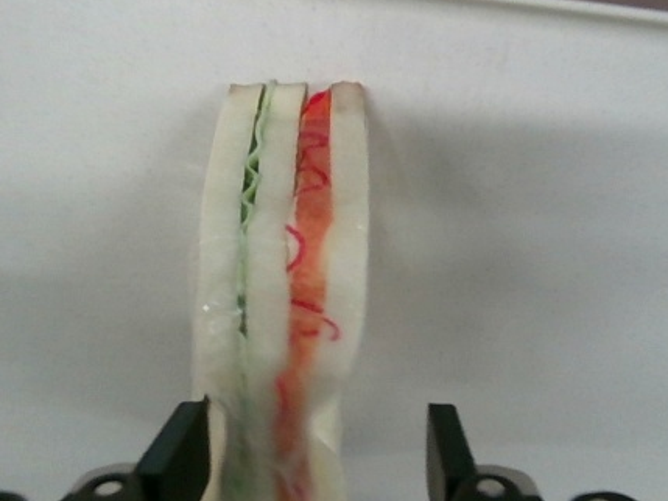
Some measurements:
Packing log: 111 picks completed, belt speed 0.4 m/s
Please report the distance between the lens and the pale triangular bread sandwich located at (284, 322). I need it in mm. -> 146
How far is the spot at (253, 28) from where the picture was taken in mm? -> 202
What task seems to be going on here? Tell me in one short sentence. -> A gripper seems to be reaching to pick up a wrapped sandwich.
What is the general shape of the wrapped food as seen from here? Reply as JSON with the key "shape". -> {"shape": "long and narrow"}
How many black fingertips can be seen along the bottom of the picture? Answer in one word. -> Two
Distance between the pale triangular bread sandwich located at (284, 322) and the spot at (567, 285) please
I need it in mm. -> 137
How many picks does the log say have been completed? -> 111 picks
